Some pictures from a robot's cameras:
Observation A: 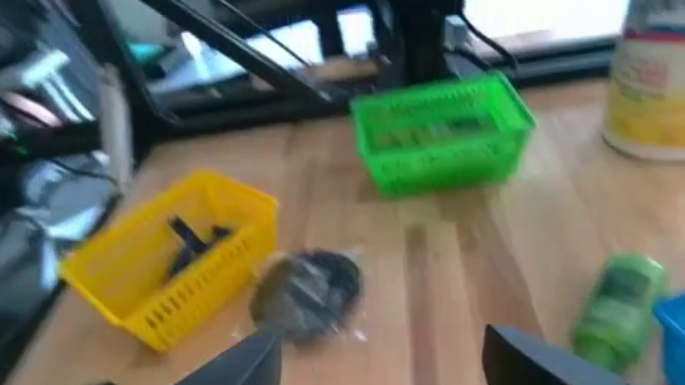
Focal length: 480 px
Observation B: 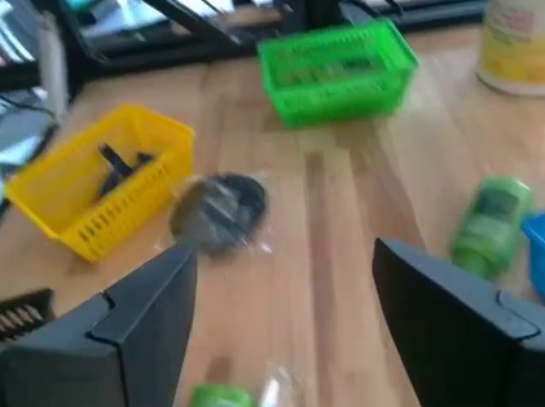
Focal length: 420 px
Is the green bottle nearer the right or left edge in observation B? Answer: right
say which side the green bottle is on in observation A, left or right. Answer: right
